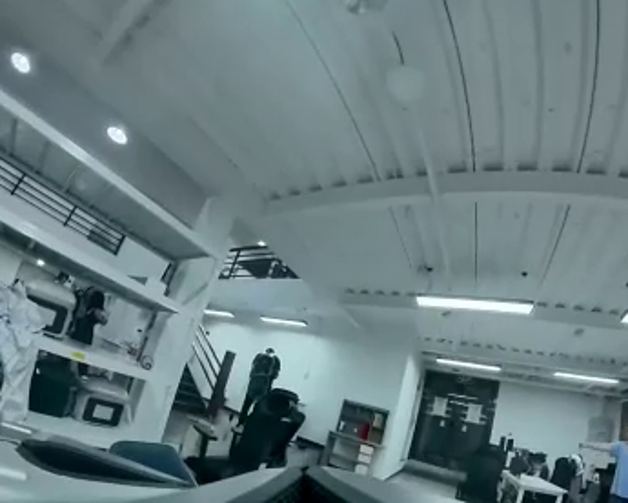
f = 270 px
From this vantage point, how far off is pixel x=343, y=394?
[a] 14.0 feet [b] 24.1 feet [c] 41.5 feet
a

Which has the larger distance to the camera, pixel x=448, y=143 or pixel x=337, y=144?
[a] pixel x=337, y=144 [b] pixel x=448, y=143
a

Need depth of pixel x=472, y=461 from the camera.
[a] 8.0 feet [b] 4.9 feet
a

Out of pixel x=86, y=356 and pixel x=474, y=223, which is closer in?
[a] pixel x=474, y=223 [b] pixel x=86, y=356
b

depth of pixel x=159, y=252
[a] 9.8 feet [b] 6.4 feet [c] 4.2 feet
b

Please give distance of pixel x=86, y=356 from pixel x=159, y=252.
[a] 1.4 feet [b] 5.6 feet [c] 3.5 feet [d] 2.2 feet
c

